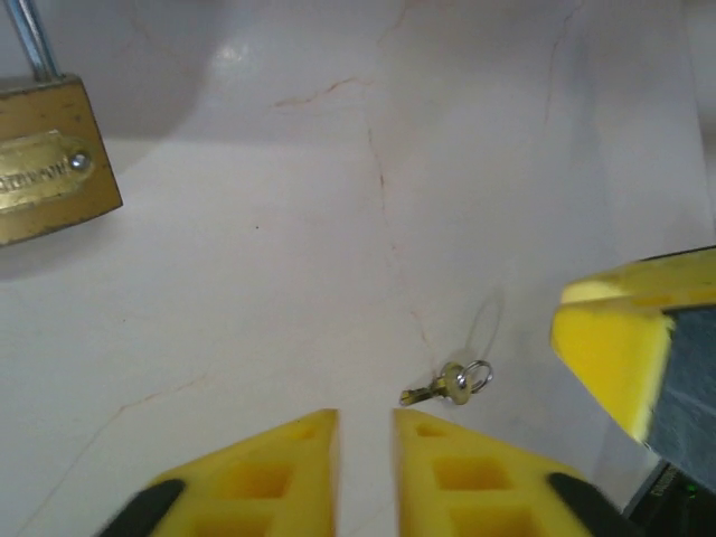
### Estimate the camera's range to the brass padlock seen at column 45, row 168. [mm] Digits only.
78

### Which one is farther, camera-wise: the spot at column 36, row 327 or the key seen at column 448, row 386?
key seen at column 448, row 386

### Tell me how far into the scene the spot at column 252, row 488 sits, measured from the camera. [mm] Digits only.
73

